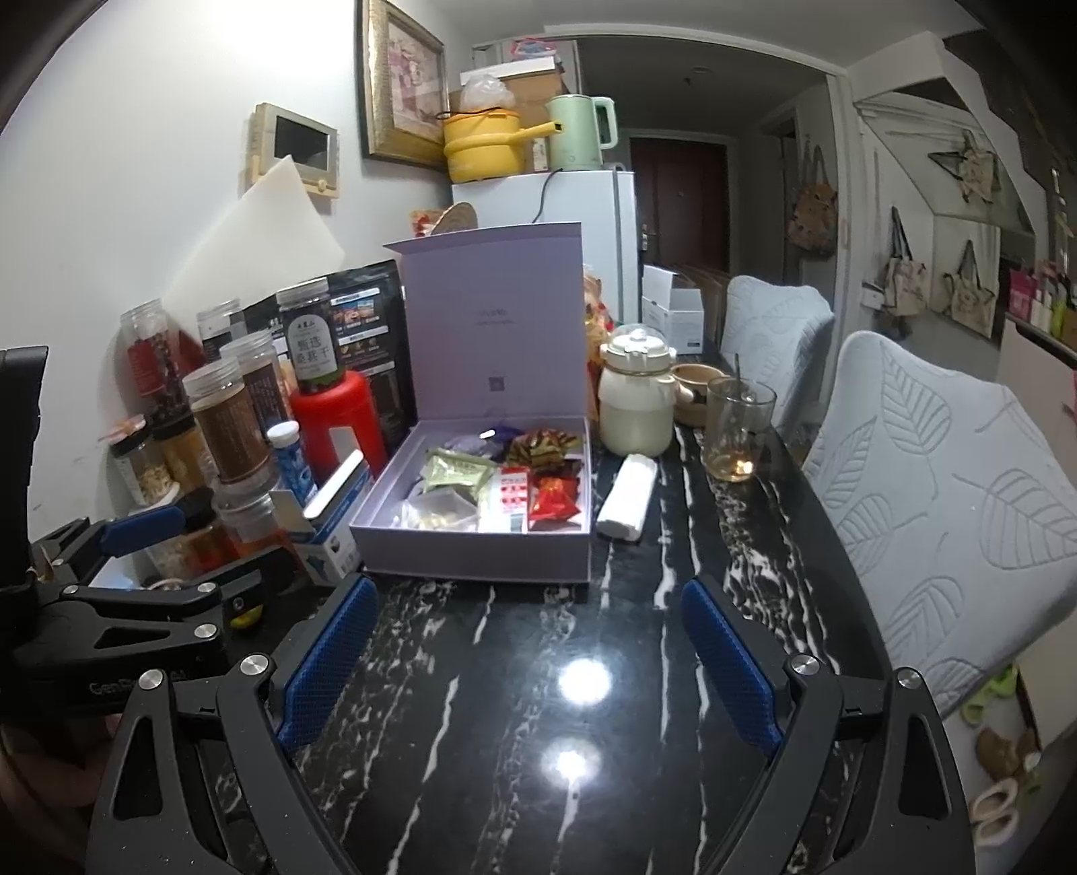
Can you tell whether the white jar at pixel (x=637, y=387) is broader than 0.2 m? no
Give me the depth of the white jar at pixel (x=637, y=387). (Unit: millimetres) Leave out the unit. 467
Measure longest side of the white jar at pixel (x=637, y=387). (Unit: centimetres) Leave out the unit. 15.7
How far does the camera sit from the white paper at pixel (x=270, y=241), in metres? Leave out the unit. 0.476
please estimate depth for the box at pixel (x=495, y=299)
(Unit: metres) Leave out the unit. 0.472
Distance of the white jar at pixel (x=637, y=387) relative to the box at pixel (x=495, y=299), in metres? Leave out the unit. 0.199
